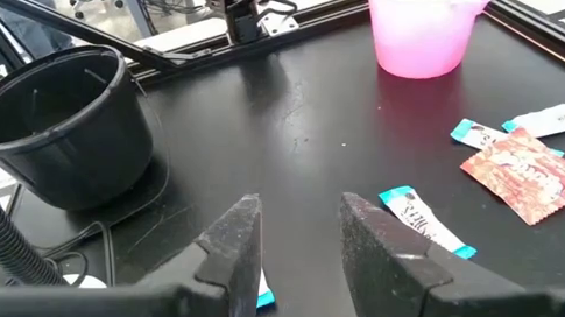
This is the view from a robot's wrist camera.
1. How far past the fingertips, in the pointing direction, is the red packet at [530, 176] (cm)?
22.3 cm
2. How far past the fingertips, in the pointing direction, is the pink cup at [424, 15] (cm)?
35.8 cm
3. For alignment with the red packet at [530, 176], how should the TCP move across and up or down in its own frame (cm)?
23.7 cm to the right, then 9.1 cm down
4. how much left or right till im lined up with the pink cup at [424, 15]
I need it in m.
0.170 m to the right
